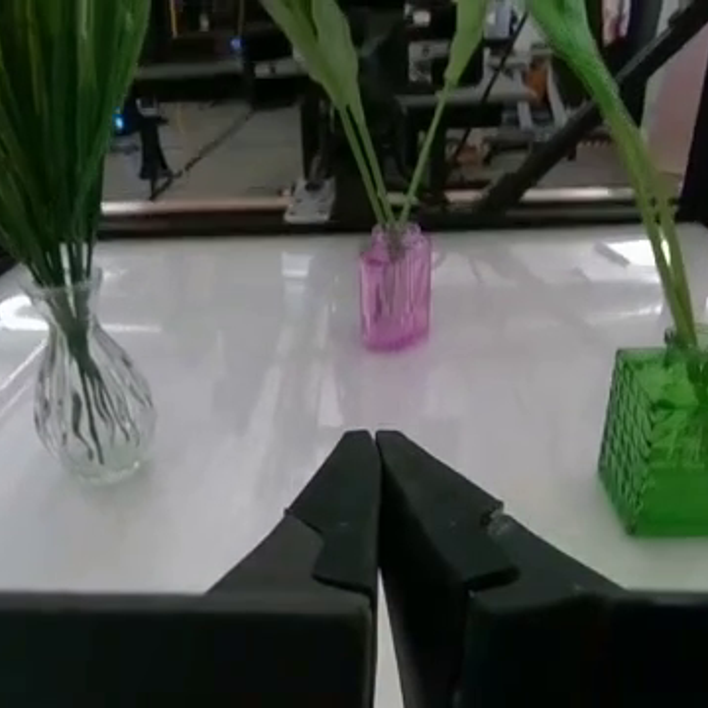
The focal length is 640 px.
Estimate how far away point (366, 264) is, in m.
0.45
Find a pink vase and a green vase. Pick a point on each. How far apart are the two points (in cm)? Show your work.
Pink vase: at (394, 258), depth: about 44.2 cm
Green vase: at (695, 413), depth: about 25.7 cm
Gap across the image: about 13.5 cm
Depth gap = 44.2 - 25.7 = 18.5 cm
Total distance = sqrt(gap across the image^2 + depth gap^2) = sqrt(13.5^2 + 18.5^2) = 22.9 cm
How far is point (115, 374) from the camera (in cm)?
33.3
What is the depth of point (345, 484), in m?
0.08
